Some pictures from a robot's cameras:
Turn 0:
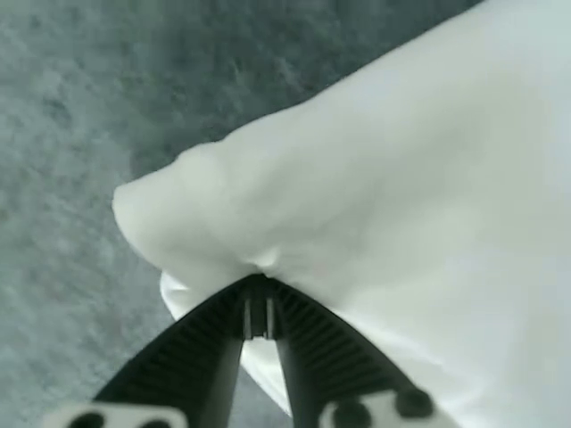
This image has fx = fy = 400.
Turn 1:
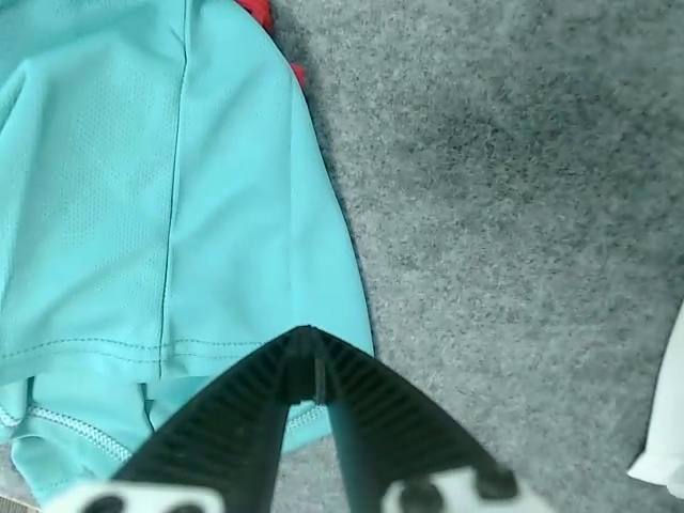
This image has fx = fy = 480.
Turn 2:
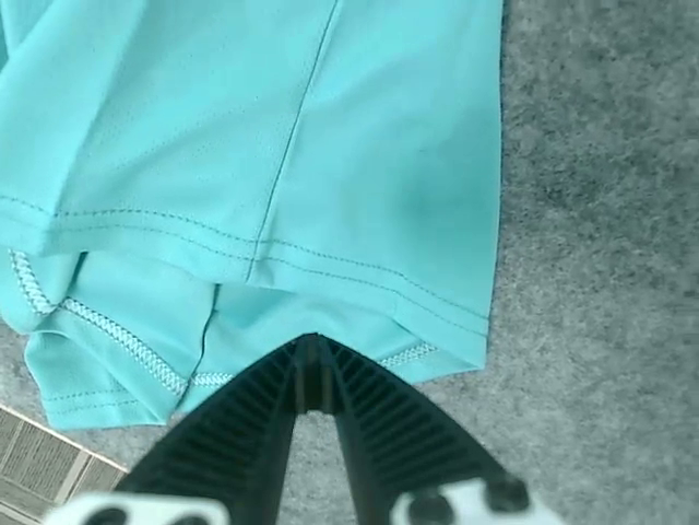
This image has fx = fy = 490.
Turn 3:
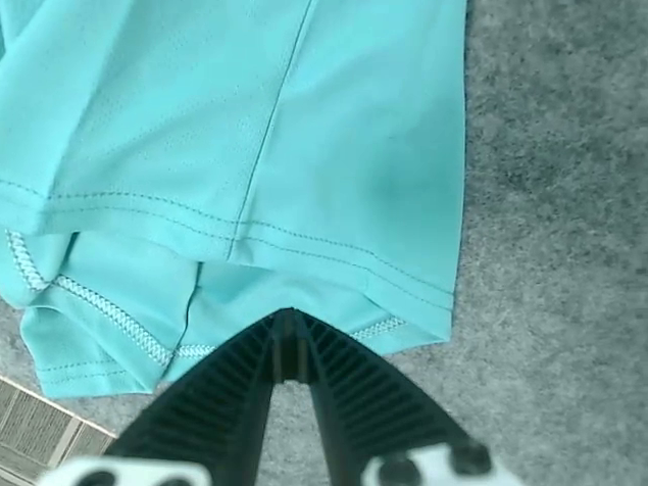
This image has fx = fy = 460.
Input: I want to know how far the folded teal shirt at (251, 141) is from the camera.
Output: 148 mm.
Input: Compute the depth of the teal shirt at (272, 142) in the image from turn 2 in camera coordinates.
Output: 146 mm.
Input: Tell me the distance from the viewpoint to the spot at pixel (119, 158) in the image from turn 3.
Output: 138 mm.
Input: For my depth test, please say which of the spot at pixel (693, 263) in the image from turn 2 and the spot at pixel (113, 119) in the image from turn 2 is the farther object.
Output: The spot at pixel (693, 263) in the image from turn 2.
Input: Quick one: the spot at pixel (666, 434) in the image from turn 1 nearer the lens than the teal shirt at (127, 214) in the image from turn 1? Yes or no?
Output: No.
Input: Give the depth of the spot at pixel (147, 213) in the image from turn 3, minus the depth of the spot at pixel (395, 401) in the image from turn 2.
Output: 51 mm.
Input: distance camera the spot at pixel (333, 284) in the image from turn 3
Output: 190 mm.
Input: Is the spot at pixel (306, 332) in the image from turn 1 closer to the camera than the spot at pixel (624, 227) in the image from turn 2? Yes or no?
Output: Yes.
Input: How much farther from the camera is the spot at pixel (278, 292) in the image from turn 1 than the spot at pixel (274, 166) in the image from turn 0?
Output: 101 mm.
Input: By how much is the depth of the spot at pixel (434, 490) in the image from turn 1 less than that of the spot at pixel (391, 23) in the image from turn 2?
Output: 66 mm.
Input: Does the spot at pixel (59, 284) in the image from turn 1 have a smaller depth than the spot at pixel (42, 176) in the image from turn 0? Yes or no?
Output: No.
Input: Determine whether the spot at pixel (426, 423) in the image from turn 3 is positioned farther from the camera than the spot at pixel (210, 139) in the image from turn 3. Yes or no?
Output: No.
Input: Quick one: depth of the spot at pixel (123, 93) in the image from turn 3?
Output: 127 mm.
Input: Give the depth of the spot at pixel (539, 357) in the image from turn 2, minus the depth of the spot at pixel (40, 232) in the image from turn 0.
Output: 88 mm.
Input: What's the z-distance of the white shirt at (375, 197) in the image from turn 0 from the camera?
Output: 112 mm.
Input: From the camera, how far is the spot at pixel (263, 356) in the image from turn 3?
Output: 108 mm.
